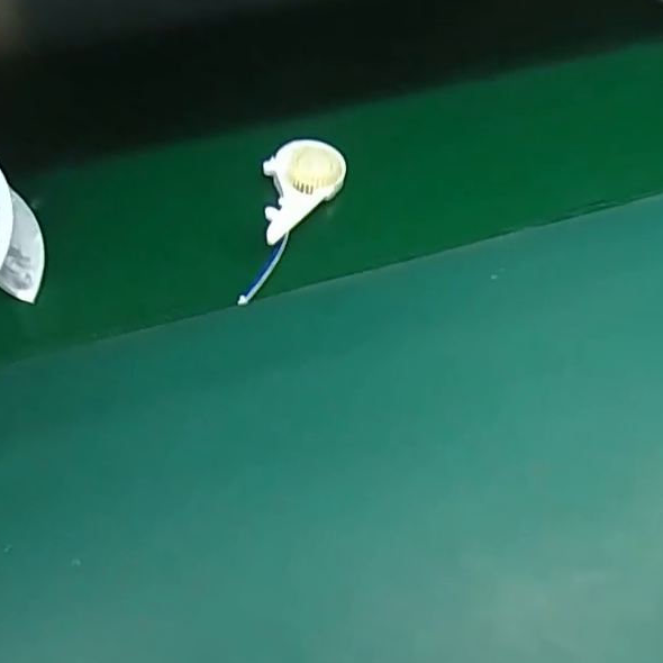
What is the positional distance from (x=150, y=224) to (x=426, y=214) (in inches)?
9.02

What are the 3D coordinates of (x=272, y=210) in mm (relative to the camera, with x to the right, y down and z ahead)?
(-35, -71, 372)

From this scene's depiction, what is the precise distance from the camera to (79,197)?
443mm

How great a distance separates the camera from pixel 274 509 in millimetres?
425

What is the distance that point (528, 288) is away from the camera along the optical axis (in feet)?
1.231

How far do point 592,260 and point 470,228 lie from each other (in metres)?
0.185

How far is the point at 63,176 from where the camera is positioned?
0.431 metres

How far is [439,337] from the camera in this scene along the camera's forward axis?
15.08 inches

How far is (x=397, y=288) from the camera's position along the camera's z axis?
0.374 metres

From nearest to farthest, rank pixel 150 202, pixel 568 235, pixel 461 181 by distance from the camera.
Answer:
pixel 568 235, pixel 150 202, pixel 461 181

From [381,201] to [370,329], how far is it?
189 millimetres

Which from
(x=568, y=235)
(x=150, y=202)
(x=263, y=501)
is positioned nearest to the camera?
(x=568, y=235)

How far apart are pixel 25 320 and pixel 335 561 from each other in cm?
25.3

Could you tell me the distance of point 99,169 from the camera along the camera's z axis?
466 mm

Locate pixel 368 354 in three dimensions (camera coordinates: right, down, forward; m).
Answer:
(0.022, 0.014, 0.383)

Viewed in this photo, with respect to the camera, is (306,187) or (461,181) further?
(461,181)

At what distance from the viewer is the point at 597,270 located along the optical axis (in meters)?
0.374

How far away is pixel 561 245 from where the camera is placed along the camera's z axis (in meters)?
0.371

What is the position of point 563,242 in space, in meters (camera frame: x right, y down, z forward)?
(0.130, -0.050, 0.371)

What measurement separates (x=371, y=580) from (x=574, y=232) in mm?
250

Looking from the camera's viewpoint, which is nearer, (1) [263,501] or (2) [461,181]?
(1) [263,501]

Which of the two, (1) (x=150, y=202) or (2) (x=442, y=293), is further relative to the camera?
(1) (x=150, y=202)

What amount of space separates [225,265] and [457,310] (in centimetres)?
25.8
